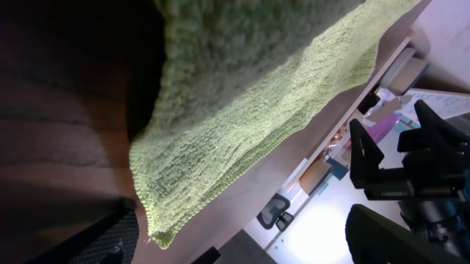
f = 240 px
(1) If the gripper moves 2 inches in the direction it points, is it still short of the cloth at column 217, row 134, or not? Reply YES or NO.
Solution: NO
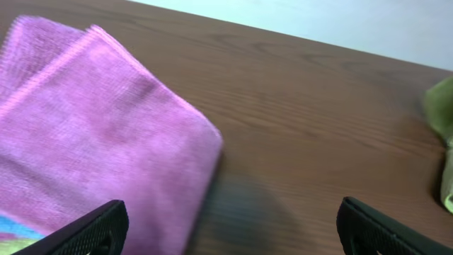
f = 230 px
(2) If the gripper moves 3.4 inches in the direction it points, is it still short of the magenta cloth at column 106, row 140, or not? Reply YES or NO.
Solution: NO
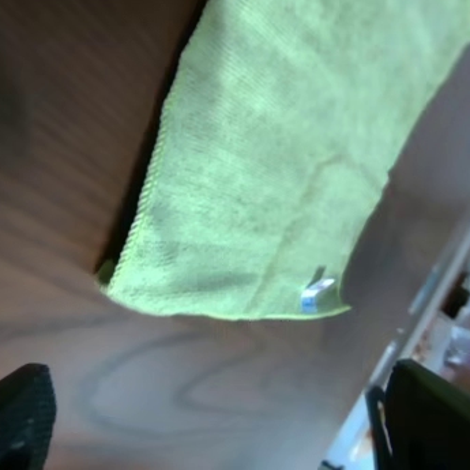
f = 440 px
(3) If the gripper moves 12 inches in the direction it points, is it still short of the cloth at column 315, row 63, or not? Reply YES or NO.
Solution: NO
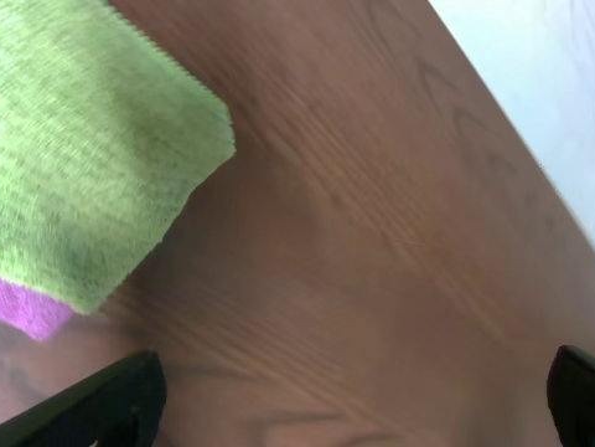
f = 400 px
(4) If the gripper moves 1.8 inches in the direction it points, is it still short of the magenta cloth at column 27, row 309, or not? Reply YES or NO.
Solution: YES
